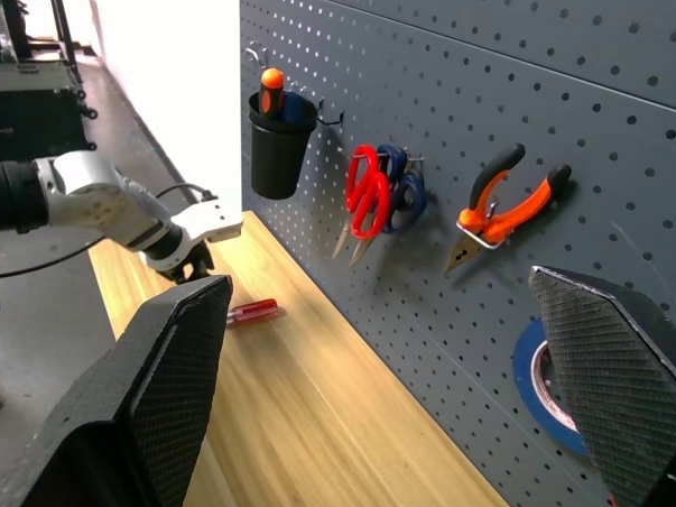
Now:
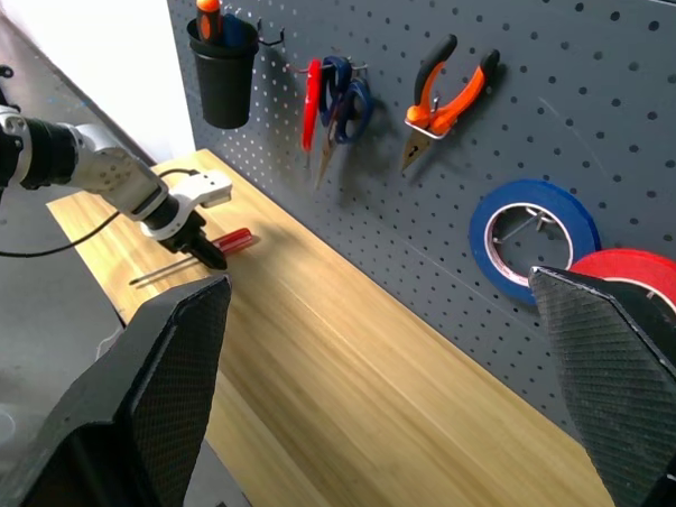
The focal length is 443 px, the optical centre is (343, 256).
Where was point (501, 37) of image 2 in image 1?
[574, 153]
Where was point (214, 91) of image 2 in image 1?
[265, 161]
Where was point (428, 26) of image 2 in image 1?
[494, 130]
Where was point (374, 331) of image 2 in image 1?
[392, 440]
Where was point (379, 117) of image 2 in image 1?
[429, 211]
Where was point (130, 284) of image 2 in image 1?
hidden
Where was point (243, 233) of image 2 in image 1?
[270, 304]
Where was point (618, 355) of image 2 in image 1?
on the gripper
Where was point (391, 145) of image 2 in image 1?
[438, 243]
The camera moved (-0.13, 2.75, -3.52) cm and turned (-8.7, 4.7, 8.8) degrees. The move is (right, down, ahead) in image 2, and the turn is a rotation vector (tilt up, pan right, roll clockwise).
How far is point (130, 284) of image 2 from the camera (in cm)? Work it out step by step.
Same point in image 1: hidden, so can't triangulate
Depth ≈ 59.5 cm
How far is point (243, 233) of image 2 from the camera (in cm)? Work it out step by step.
Same point in image 1: (270, 304)
Lens distortion: small
Without the rotation = (270, 304) rotated by (8.7, -4.7, -8.8) degrees = (236, 251)
Shift in y = 251 − 233 = 18 px
Pixels from centre = 251 − 256 = -5 px
Depth = (focal length × move down − pixels from centre × move ahead) / shift = (443 × 2.75 − (-5) × (-3.52)) / 18 = (1218.25 − 17.6) / 18 = 1200.65 / 18 = 66.7 cm
